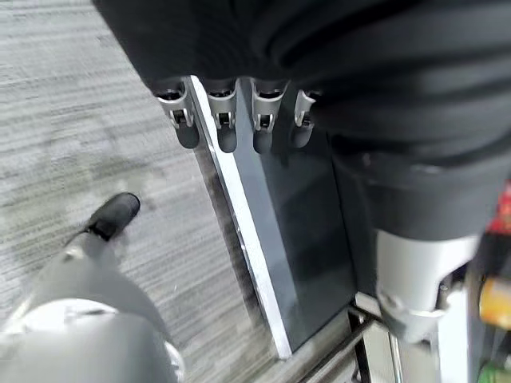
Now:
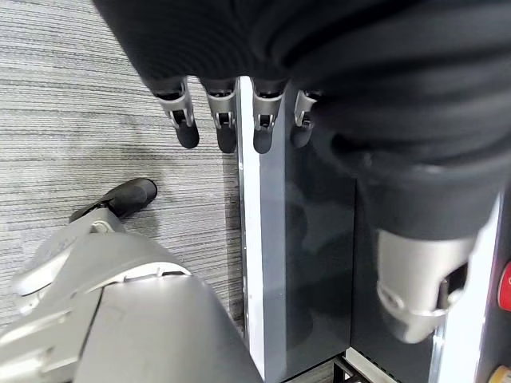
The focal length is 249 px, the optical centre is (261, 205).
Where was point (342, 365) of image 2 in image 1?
[354, 311]
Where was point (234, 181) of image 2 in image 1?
[211, 170]
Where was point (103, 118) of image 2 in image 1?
[62, 145]
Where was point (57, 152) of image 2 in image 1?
[29, 191]
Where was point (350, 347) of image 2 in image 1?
[358, 291]
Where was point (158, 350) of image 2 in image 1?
out of view
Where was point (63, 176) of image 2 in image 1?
[44, 213]
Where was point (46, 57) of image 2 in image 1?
out of view
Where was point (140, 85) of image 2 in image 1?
[88, 101]
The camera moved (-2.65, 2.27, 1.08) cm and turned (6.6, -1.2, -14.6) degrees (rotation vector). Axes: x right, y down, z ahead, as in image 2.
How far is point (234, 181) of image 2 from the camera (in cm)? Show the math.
Match in image 1: (211, 170)
Lens distortion: small
Without the rotation = (211, 170) rotated by (-6.6, 1.2, 14.6) degrees = (224, 188)
Parallax in x = 224 - 234 = -10 px
Pixels from centre = 224 - 261 = -37 px
Depth = (focal length * move right - pixels from centre * move ahead) / parallax = (249 * (-2.65) - (-37) * 1.08) / (-10) = (-659.85 - (-39.96)) / (-10) = -619.89 / (-10) = 62.0 cm
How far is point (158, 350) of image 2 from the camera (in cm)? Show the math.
Match in image 1: out of view, so can't triangulate
Estimated depth ≈ 7.5 cm
